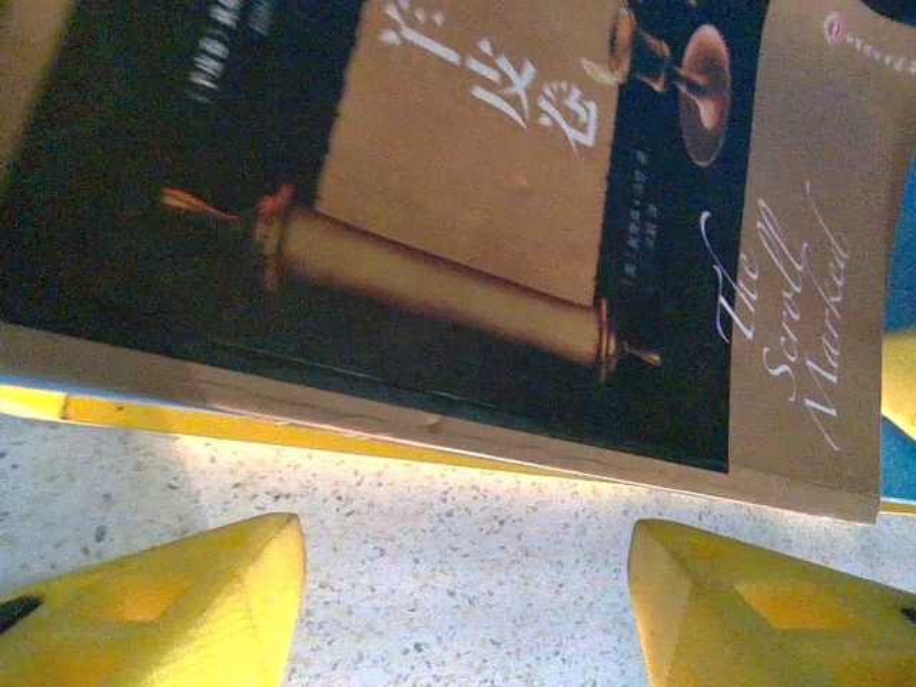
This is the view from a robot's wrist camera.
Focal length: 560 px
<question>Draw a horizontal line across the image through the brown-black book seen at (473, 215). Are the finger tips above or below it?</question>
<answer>In the image, the finger tips are below the brown-black book seen at (473, 215).</answer>
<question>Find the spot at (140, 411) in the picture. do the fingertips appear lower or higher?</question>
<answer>The fingertips are lower in the picture.</answer>
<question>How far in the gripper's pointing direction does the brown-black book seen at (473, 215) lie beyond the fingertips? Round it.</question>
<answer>Looks like 3 centimeters.</answer>
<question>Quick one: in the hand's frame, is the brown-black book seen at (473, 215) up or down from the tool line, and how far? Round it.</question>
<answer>Move the gripper 5 centimeters up.</answer>
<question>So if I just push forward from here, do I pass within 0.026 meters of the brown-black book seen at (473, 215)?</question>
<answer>No.</answer>
